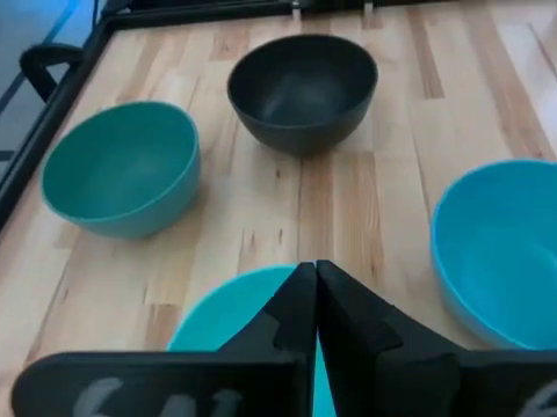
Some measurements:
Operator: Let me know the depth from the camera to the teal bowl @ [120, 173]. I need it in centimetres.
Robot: Approximately 40.5 centimetres.
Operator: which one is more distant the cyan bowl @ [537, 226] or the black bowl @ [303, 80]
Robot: The black bowl lies farther out.
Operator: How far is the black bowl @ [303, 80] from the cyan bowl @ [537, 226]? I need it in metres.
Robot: That's roughly 0.276 metres.
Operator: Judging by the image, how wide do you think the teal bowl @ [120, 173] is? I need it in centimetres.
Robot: I'd say 14.7 centimetres.
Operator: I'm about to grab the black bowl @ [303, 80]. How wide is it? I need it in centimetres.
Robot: Something like 14.6 centimetres.
